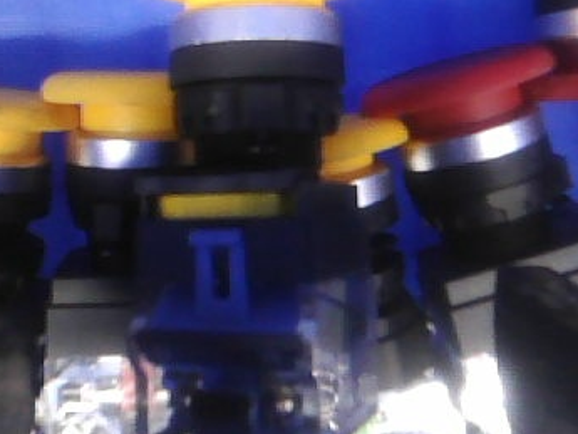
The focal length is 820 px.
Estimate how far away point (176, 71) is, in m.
0.137
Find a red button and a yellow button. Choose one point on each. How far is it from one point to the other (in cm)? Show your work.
Red button: at (464, 94), depth ≈ 15.0 cm
Yellow button: at (121, 103), depth ≈ 15.1 cm
Gap in the image plane ≈ 6.3 cm
Depth gap = 15.1 - 15.0 = 0.1 cm
Straight-line distance = √(gap in the image plane² + depth gap²) = √(6.3² + 0.1²) = 6.3 cm
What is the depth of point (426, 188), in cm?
16.1
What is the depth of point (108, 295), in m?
0.155
